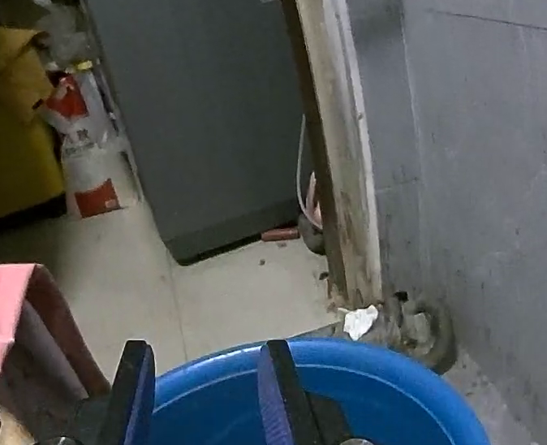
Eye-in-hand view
Query: Does the point at (355,381) appear deeper in the image than the point at (297,266)? (Y/N)
Result: N
Query: In terms of distance to the camera, which is greater: the point at (403,270) or the point at (241,264)?
Result: Looks like the point at (241,264).
Query: What is the distance between the camera and the point at (118,412)? (in cm)
Result: It's about 8.7 cm away.
Query: Check whether the distance from the camera to the point at (189,400) is below 20 cm. (Y/N)
Result: N
